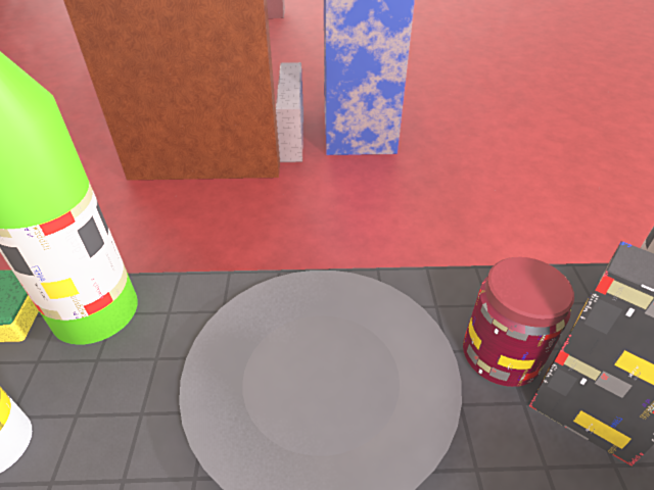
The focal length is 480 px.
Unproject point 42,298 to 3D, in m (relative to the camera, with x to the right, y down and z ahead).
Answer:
(-0.259, 0.049, 0.439)

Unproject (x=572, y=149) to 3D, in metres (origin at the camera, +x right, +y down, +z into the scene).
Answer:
(1.002, -0.389, 1.954)

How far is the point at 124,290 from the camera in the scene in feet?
1.605

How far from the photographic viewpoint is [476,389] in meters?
0.448

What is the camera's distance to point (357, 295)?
0.516m

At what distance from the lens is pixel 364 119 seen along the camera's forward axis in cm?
182.0

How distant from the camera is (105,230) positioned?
45.0 centimetres

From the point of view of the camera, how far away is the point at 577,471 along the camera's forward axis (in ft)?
1.290

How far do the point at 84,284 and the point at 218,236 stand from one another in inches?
45.15

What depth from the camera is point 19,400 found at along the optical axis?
442 millimetres

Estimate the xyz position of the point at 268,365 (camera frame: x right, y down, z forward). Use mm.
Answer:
(-56, 116, 462)

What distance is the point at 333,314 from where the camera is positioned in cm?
50.7

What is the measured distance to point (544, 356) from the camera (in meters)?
0.417

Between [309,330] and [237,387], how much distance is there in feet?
0.301
